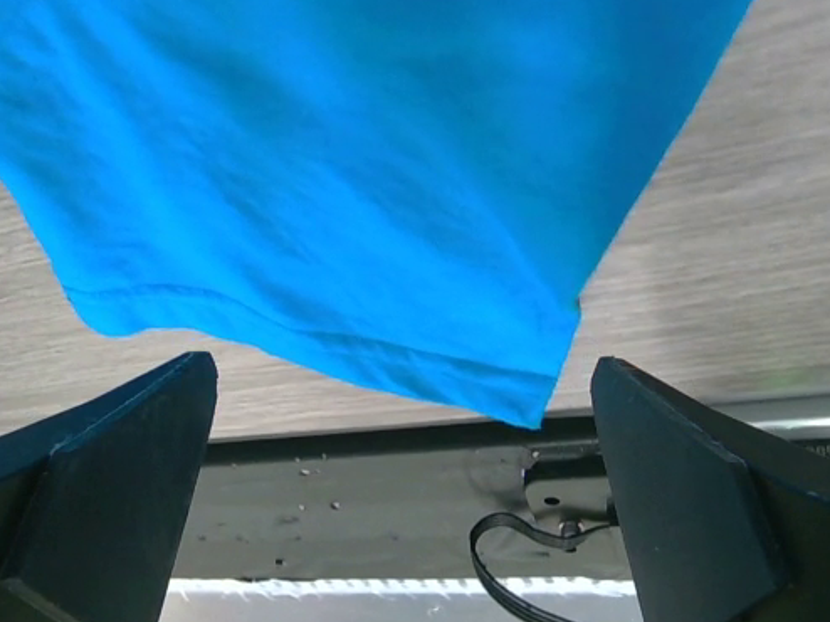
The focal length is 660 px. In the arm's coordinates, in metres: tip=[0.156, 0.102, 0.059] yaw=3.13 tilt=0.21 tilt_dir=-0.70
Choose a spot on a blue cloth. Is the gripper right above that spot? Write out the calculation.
Blue cloth: pixel (340, 125)
Where the gripper would land: (431, 234)
Offset right in the picture: about -0.023 m
Offset up in the picture: about 0.033 m
Picture right, in the arm's axes = (cos(yaw), sin(yaw)) = (cos(3.13), sin(3.13)) = (-1.000, 0.012)
Picture up, in the arm's axes = (-sin(yaw), cos(yaw)) = (-0.012, -1.000)
Move = offset right * picture right + offset up * picture up = -0.023 * (-1.000, 0.012) + 0.033 * (-0.012, -1.000) = (0.023, -0.033) m
Goal = tip + move = (0.156, 0.102) + (0.023, -0.033) = (0.179, 0.069) m
Distance to move = sqrt(0.023^2 + (-0.033)^2) = 0.040 m
Lined up (within 0.02 m)? 0.040 >= 0.02, so no
